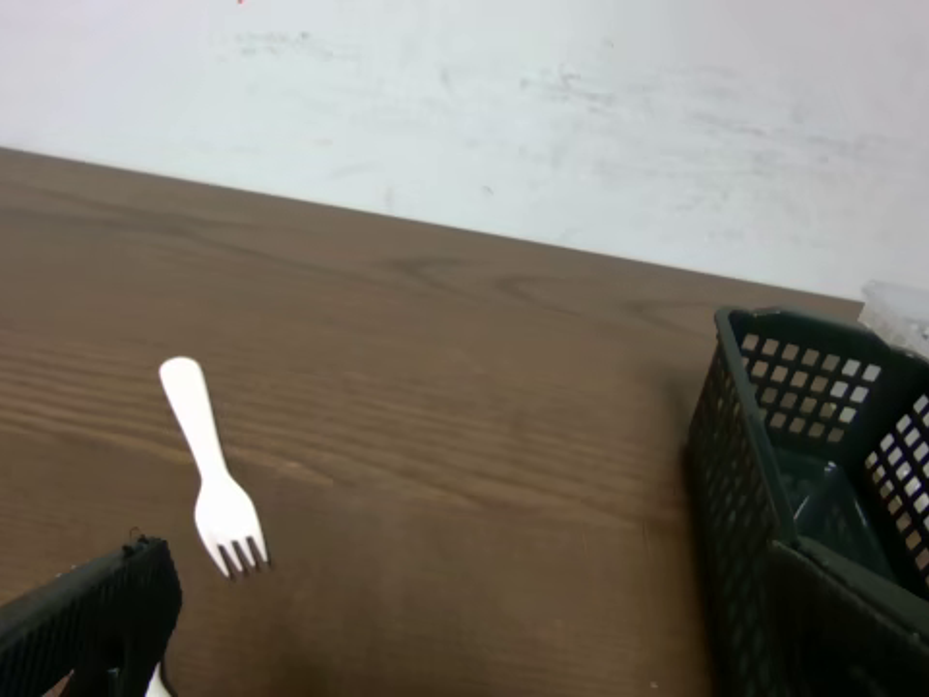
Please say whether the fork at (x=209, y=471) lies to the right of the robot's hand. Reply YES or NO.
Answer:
NO.
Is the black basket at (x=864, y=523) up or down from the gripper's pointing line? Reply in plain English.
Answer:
Move down.
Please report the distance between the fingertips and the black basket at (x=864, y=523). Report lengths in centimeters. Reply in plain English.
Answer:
I estimate 34.4 centimeters.
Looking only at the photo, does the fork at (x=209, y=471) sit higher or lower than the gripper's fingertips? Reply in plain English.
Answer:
In the photo, the fork at (x=209, y=471) appears higher than the gripper's fingertips.
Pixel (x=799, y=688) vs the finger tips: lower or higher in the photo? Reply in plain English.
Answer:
In the photo, pixel (x=799, y=688) appears lower than the finger tips.
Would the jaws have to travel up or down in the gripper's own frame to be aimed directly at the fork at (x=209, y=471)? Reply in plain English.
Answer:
It's down in the gripper's frame.
